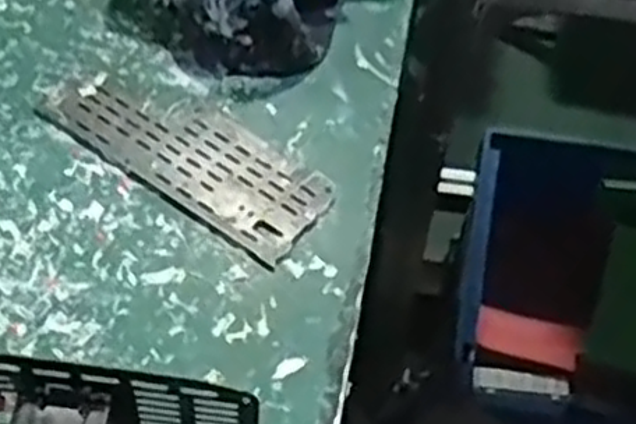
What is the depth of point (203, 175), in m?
0.452
